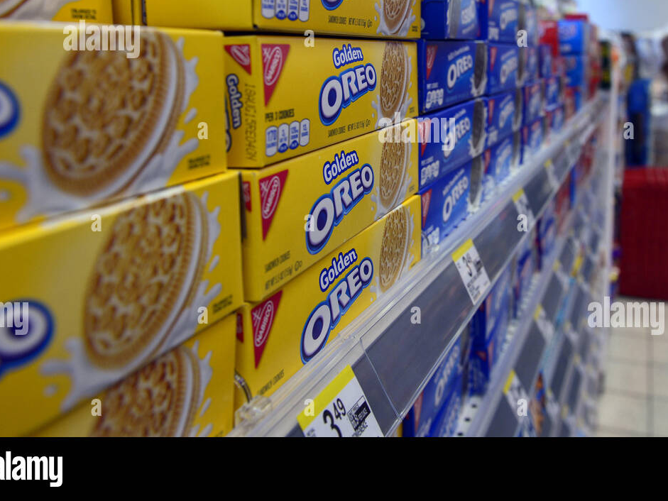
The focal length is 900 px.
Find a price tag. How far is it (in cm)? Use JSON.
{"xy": [340, 411], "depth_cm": 47.8}
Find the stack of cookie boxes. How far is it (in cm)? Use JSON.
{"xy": [299, 107], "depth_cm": 48.8}
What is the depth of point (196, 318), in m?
0.423
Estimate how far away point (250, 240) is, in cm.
45.6
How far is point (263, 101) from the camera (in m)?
0.451
